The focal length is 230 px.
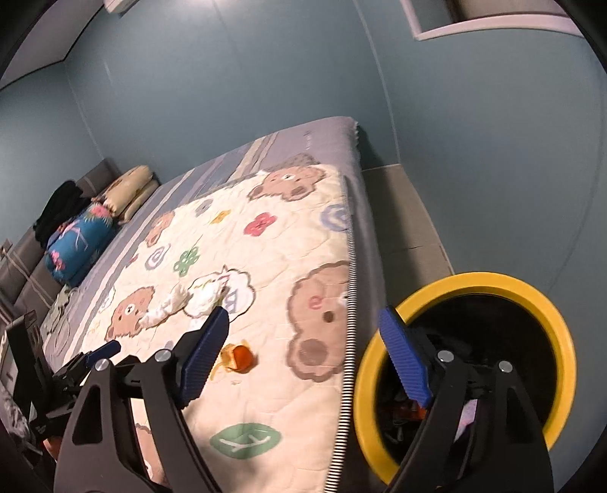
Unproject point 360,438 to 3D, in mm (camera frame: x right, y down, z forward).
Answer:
(52, 181, 158)

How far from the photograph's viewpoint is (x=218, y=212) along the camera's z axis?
68.1 centimetres

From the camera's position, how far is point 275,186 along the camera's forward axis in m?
0.636

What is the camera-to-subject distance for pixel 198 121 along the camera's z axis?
4.934 ft

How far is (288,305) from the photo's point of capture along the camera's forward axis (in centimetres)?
34.5

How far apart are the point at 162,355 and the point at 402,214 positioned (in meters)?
1.283

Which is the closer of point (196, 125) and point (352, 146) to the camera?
point (352, 146)

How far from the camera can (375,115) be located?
1377 millimetres

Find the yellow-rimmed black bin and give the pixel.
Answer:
(506,328)

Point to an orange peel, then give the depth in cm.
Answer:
(237, 357), 27.8 cm

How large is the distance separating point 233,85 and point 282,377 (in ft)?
5.712

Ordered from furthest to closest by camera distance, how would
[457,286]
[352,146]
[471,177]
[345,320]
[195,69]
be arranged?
[195,69] → [352,146] → [471,177] → [345,320] → [457,286]

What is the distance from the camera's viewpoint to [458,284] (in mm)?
239

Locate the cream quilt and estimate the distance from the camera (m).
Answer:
(265,265), 0.432 m

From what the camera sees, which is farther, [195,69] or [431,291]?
[195,69]

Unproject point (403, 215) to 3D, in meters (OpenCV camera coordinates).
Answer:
(0.538, -0.167, 1.182)

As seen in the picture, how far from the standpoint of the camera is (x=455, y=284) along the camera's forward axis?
0.790 ft

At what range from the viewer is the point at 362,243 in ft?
1.546

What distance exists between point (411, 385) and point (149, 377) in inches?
3.91

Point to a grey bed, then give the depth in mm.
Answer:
(326, 137), 1035 mm

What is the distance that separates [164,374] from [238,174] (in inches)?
44.71
